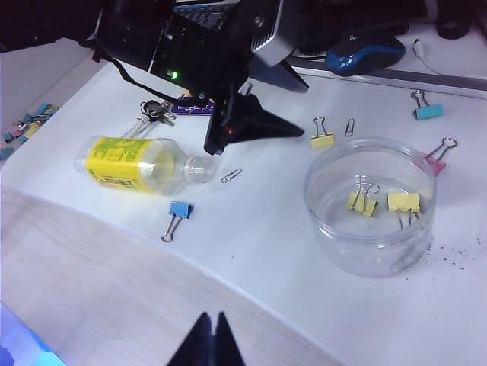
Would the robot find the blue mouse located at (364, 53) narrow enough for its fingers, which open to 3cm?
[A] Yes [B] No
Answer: [B] No
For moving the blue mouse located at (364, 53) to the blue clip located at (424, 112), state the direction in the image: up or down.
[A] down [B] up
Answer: [A] down
